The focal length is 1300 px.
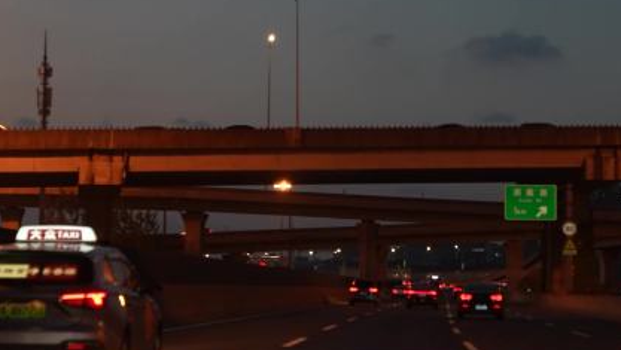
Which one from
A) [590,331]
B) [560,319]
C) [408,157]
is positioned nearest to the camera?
[590,331]

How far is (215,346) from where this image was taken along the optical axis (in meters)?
22.5

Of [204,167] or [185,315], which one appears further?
[204,167]

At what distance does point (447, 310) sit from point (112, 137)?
17.3m

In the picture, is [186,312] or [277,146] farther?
[277,146]

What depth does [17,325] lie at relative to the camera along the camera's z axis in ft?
40.8

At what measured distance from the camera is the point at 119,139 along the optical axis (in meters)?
60.3

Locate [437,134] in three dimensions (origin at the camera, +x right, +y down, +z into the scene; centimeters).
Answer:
(576, -183, 5917)

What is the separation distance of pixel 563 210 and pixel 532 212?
10.8 ft

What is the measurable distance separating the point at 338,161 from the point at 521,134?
851 cm

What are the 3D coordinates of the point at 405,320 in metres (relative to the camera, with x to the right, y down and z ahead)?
(2.75, 4.21, 37.57)

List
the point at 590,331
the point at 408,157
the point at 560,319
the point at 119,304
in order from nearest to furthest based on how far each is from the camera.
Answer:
1. the point at 119,304
2. the point at 590,331
3. the point at 560,319
4. the point at 408,157

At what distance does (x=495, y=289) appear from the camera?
41.3 meters

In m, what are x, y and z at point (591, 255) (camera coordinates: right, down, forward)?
(14.04, 4.02, 64.61)

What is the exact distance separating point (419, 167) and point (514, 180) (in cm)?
993

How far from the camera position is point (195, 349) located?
21.5 metres

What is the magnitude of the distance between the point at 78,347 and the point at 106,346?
301mm

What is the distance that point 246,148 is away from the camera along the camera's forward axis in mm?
60408

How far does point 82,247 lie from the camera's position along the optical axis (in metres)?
13.3

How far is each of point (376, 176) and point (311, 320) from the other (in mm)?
26854

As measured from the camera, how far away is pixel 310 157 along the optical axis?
6033 cm

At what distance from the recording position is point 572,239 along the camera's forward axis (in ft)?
197

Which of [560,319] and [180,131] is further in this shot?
[180,131]
